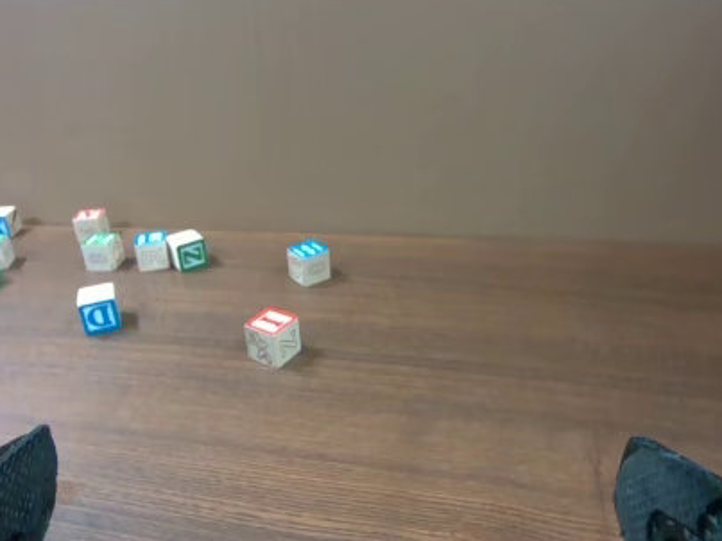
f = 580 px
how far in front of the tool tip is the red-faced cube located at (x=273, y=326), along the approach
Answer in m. About 0.286 metres
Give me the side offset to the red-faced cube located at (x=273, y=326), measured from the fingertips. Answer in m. Left: 0.048 metres
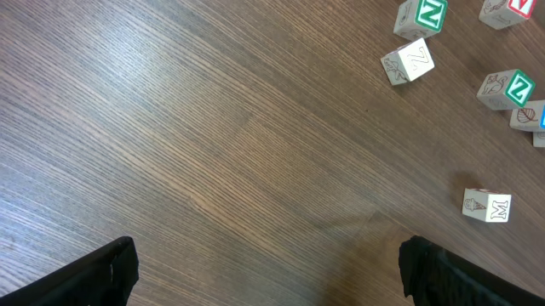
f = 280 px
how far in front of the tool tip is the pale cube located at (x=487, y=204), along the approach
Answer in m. About 0.162 metres
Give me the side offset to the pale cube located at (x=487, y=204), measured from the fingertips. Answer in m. Right: 0.223 metres
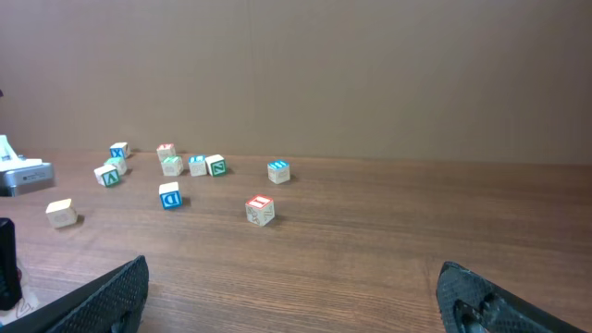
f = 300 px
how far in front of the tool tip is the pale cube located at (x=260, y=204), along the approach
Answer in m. About 0.286 metres
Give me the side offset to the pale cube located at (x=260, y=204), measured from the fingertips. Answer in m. Left: 0.048 metres
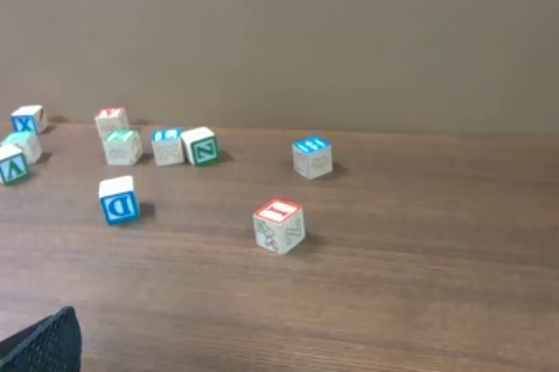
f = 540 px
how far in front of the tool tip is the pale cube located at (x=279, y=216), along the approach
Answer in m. About 0.286 metres
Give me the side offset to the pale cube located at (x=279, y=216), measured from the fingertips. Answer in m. Left: 0.048 metres
